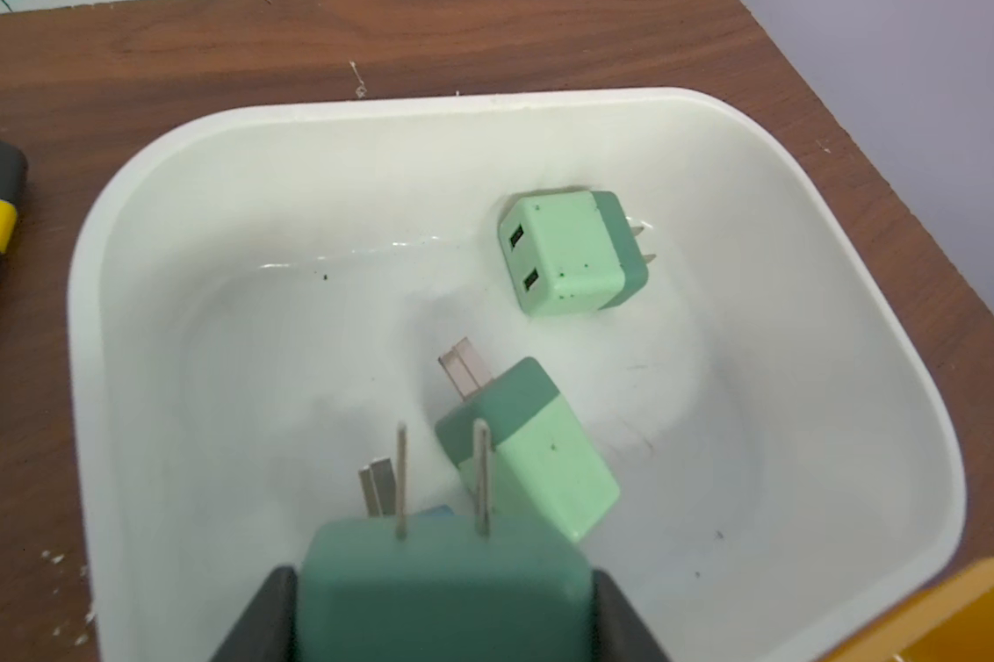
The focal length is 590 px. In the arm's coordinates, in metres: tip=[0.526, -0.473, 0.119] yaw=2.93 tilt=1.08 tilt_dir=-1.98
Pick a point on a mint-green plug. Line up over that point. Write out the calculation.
Mint-green plug: at (443, 625)
Where the gripper would land: (434, 582)
Error right in the image ≈ -0.007 m
Error up in the image ≈ -0.007 m
Image right, in the arm's axes = (cos(yaw), sin(yaw)) = (cos(2.93), sin(2.93)) = (-0.978, 0.210)
Image up, in the arm's axes = (-sin(yaw), cos(yaw)) = (-0.210, -0.978)
Move = error right × image right + error up × image up = -0.007 × (-0.978, 0.210) + (-0.007) × (-0.210, -0.978) = (0.008, 0.005) m
Target = tip + move = (0.526, -0.473) + (0.008, 0.005) = (0.534, -0.468) m
Distance to move = √(0.008² + 0.005²) = 0.009 m
Lined up before moving (within 0.02 m)? 0.009 < 0.02, so yes
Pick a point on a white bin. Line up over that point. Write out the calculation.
White bin: at (136, 239)
Where the gripper would land: (434, 582)
Error right in the image ≈ -0.064 m
Error up in the image ≈ 0.069 m
Image right, in the arm's axes = (cos(yaw), sin(yaw)) = (cos(2.93), sin(2.93)) = (-0.978, 0.210)
Image up, in the arm's axes = (-sin(yaw), cos(yaw)) = (-0.210, -0.978)
Move = error right × image right + error up × image up = -0.064 × (-0.978, 0.210) + 0.069 × (-0.210, -0.978) = (0.048, -0.081) m
Target = tip + move = (0.526, -0.473) + (0.048, -0.081) = (0.574, -0.554) m
Distance to move = √(0.048² + (-0.081)²) = 0.094 m
Lined up before moving (within 0.02 m)? 0.094 ≥ 0.02, so no
